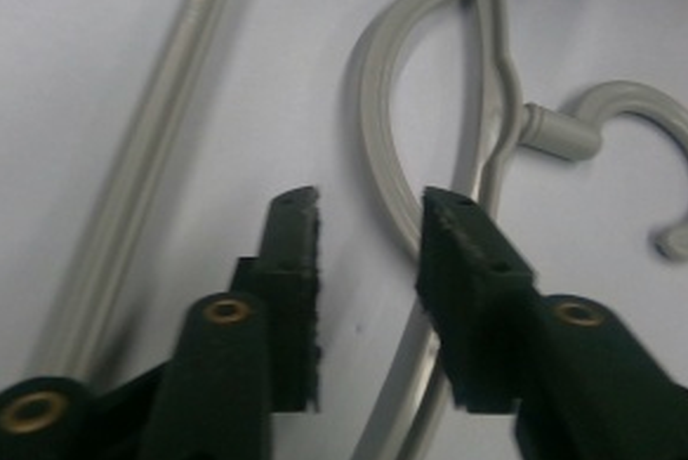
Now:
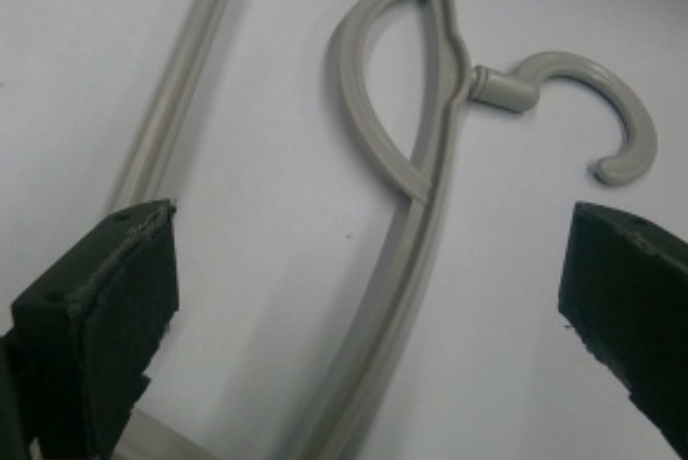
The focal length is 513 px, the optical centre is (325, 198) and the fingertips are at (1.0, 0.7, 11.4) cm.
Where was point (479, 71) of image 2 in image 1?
[532, 112]
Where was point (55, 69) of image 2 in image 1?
[5, 92]
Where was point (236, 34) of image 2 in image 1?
[236, 48]
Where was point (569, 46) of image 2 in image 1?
[638, 72]
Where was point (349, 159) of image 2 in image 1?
[365, 222]
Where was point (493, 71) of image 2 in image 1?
[549, 112]
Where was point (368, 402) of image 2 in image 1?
out of view
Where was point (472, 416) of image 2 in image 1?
out of view
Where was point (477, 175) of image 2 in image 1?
[518, 243]
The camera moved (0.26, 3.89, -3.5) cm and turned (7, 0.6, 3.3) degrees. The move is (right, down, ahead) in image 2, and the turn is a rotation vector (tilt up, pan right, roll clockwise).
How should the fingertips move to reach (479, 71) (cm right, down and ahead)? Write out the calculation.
Same point in image 1: (532, 112)
Lens distortion: small
With the camera's turn undone = (532, 112) rotated by (-7, -0.6, -3.3) degrees = (520, 164)
Disparity in y = 164 - 71 = 93 px
Pixels from centre = 164 - 198 = -34 px
Depth = (focal length · move down - pixels from centre · move ahead) / disparity = (513 · 3.89 - (-34) · (-3.5)) / 93 = (1995.57 - 119) / 93 = 1876.57 / 93 = 20.2 cm
Right of the camera = (x - centre x) · depth / focal length = (479 - 325) · 20.2 / 513 = 6.1 cm
Down from the camera = (y - centre y) · depth / focal length = (71 - 198) · 20.2 / 513 = -5.0 cm
From the fingertips = (right, down, depth) - fingertips = (6.1, -5.0, 20.2) - (1.0, 0.7, 11.4) = (5.1, -5.7, 8.8) cm
Between the fingers? no
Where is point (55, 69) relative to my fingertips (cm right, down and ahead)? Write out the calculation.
Same point in image 1: (5, 92)
Lens distortion: small
With the camera's turn undone = (5, 92) rotated by (-7, -0.6, -3.3) degrees = (-1, 174)
Disparity in y = 174 - 69 = 105 px
Pixels from centre = 174 - 198 = -24 px
Depth = (focal length · move down - pixels from centre · move ahead) / disparity = (513 · 3.89 - (-24) · (-3.5)) / 105 = (1995.57 - 84) / 105 = 1911.57 / 105 = 18.2 cm
Right of the camera = (x - centre x) · depth / focal length = (55 - 325) · 18.2 / 513 = -9.6 cm
Down from the camera = (y - centre y) · depth / focal length = (69 - 198) · 18.2 / 513 = -4.6 cm
From the fingertips = (right, down, depth) - fingertips = (-9.6, -4.6, 18.2) - (1.0, 0.7, 11.4) = (-10.6, -5.3, 6.8) cm
Between the fingers? no
